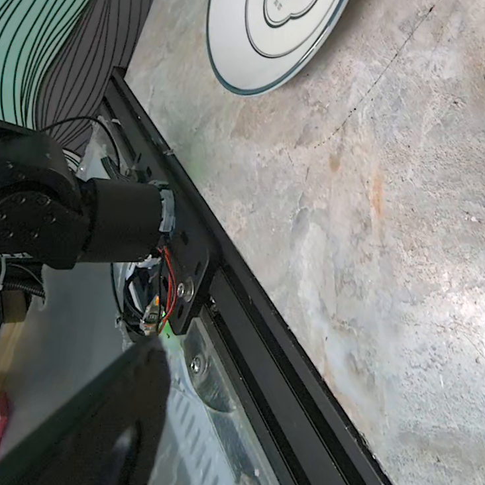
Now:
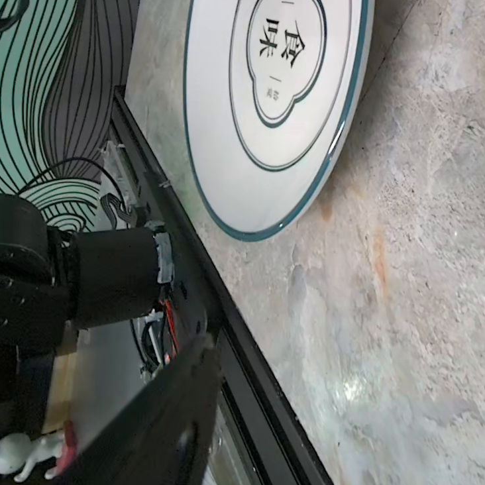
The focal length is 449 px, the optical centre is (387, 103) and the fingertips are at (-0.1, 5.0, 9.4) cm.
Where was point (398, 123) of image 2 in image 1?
[402, 100]
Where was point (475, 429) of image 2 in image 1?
[438, 301]
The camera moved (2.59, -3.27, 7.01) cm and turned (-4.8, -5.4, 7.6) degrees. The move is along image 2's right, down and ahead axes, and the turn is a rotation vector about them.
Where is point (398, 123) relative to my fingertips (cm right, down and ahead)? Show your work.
Same point in image 1: (402, 100)
Lens distortion: small
Corrected for the turn = (402, 100) rotated by (4.8, 5.4, -7.6) degrees = (442, 57)
Disparity in y = 57 − 123 = -66 px
Pixels from centre = 57 − 103 = -46 px
Depth = (focal length × move down − pixels from centre × move ahead) ÷ disparity = (449 × (-3.27) − (-46) × 7.01) ÷ (-66) = (-1468.23 − (-322.46)) ÷ (-66) = -1145.77 ÷ (-66) = 17.4 cm
Right of the camera = (x − centre x) × depth ÷ focal length = (398 − 387) × 17.4 ÷ 449 = 0.4 cm
Down from the camera = (y − centre y) × depth ÷ focal length = (123 − 103) × 17.4 ÷ 449 = 0.8 cm
Offset = (right, down, depth) − fingertips = (0.4, 0.8, 17.4) − (-0.1, 5.0, 9.4) = (0.5, -4.2, 8.0) cm
Is that point where the fingertips would close? no
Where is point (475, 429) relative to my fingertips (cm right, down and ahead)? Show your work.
Same point in image 1: (438, 301)
Lens distortion: small
Corrected for the turn = (438, 301) rotated by (4.8, 5.4, -7.6) degrees = (502, 250)
Disparity in y = 250 − 429 = -179 px
Pixels from centre = 250 − 103 = 147 px
Depth = (focal length × move down − pixels from centre × move ahead) ÷ disparity = (449 × (-3.27) − 147 × 7.01) ÷ (-179) = (-1468.23 − 1030.47) ÷ (-179) = -2498.7 ÷ (-179) = 14.0 cm
Right of the camera ≈ 2.7 cm
Down from the camera ≈ 9.5 cm
Offset = (right, down, depth) − fingertips = (2.7, 9.5, 14.0) − (-0.1, 5.0, 9.4) = (2.8, 4.5, 4.6) cm
Is that point where the fingertips would close? no
